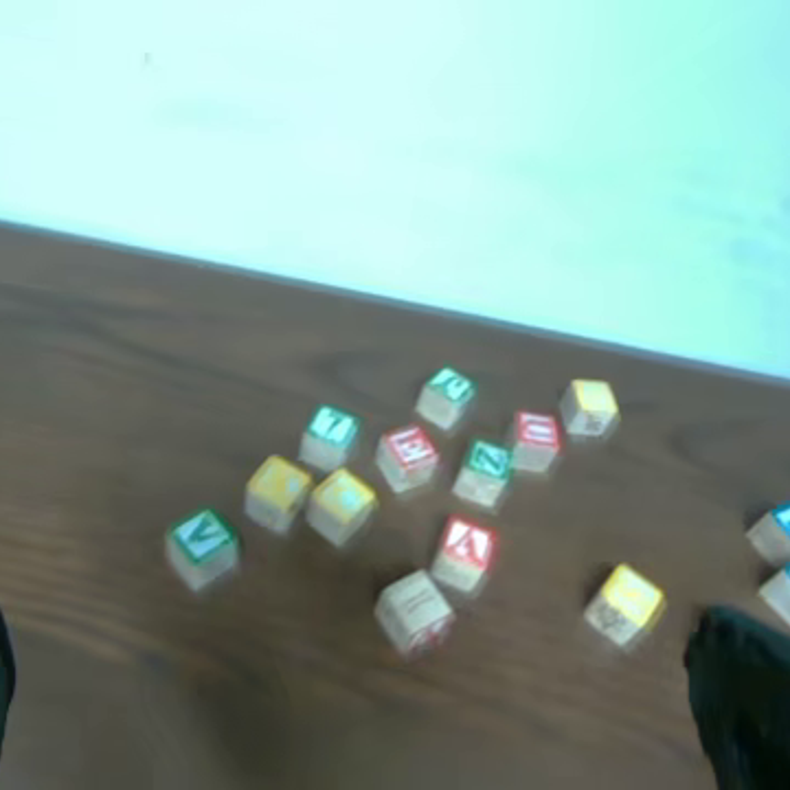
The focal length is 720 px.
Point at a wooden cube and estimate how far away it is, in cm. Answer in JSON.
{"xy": [345, 501], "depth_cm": 44.2}
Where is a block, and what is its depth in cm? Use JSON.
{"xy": [277, 490], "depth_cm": 44.0}
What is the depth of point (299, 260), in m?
0.617
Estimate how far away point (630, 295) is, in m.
0.599
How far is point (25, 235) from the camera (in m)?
0.615
